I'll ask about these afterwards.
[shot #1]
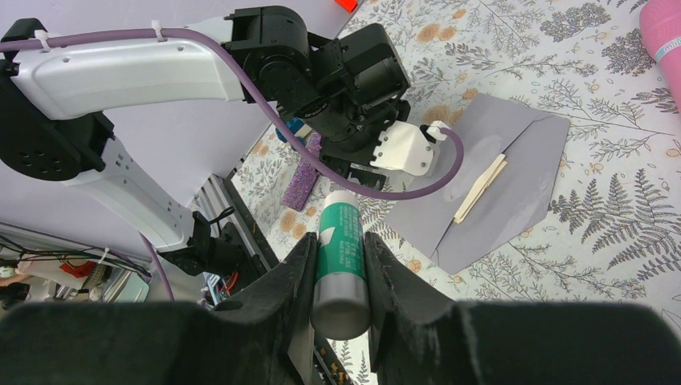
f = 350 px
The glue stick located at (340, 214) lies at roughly 0.150 m from the camera.
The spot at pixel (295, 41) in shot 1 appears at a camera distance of 0.296 m.
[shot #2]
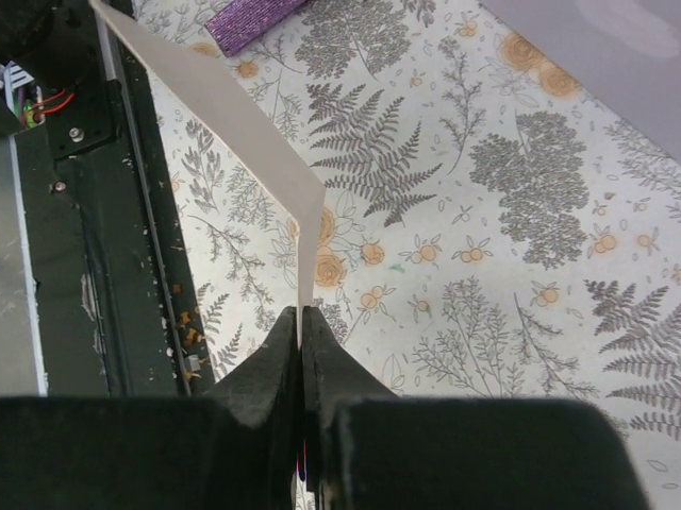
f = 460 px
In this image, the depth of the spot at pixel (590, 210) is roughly 0.369 m.
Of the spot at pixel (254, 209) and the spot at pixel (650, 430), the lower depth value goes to the spot at pixel (650, 430).
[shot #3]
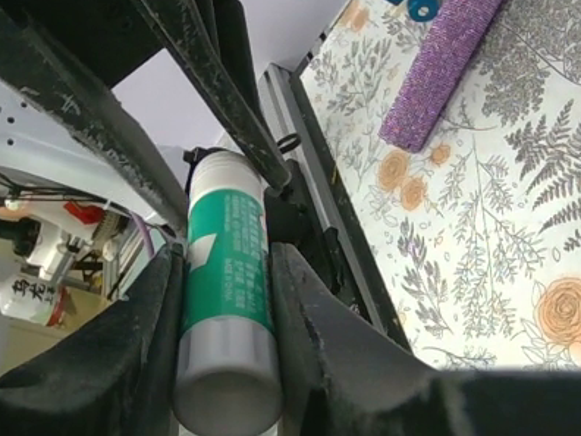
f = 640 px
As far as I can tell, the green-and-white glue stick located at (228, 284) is 0.126 m from the camera.
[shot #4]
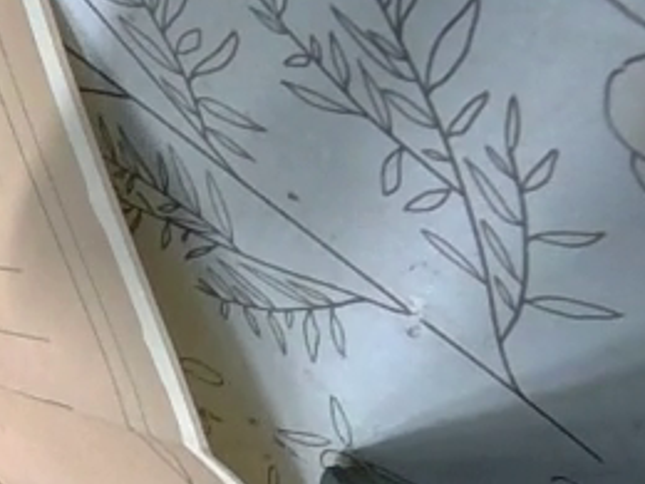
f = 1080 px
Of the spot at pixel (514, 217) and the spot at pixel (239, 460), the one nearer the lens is the spot at pixel (514, 217).
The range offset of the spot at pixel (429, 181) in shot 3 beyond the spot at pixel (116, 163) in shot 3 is 0.351 m.
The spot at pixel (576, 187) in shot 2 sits 0.374 m from the camera.
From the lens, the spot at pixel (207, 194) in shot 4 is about 0.128 m away.
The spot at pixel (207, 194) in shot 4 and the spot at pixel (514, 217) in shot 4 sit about 0.039 m from each other.
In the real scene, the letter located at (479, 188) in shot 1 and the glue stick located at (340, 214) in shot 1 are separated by 0.311 m, point to point.
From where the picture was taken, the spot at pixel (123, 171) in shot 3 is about 0.173 m away.
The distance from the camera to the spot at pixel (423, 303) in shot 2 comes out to 0.366 m.
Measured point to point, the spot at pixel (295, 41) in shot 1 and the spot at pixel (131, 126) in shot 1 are 0.599 m apart.
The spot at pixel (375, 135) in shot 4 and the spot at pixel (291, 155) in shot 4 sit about 0.012 m from each other.
